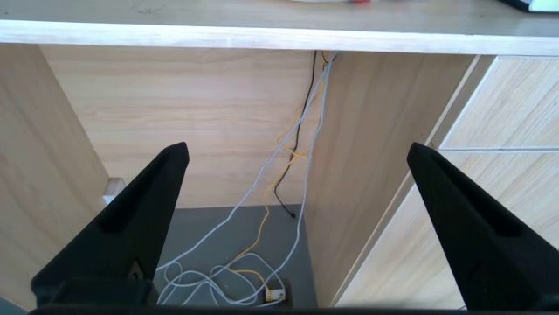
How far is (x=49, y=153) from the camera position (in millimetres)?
734

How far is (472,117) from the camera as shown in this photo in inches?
12.77

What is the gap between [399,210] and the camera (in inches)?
18.24

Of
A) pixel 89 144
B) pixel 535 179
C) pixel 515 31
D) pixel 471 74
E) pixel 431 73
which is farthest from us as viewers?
pixel 89 144

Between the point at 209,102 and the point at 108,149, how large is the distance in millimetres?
382

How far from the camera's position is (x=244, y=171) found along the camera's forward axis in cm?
107.1

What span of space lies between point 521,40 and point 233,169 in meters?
0.894

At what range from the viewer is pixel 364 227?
598 millimetres

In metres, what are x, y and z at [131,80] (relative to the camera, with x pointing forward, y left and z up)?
(0.782, 0.401, 0.230)

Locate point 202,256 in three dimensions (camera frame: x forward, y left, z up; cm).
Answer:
(107.2, 28.8, -32.9)

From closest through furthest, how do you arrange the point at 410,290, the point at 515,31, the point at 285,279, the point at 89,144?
the point at 515,31 < the point at 410,290 < the point at 89,144 < the point at 285,279

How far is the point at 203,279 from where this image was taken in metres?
1.027

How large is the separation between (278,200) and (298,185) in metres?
0.120

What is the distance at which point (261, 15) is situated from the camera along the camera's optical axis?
0.803ft

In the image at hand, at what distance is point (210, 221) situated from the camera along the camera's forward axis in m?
1.160

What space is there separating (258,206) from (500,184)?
899mm

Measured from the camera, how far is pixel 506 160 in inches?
15.07

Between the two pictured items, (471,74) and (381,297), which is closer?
(471,74)

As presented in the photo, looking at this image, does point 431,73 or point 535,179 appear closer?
point 431,73

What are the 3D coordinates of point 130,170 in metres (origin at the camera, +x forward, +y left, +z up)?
(1.019, 0.523, -0.014)

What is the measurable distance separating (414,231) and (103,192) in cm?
94.6

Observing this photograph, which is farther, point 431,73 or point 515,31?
point 431,73

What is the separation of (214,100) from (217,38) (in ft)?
2.096
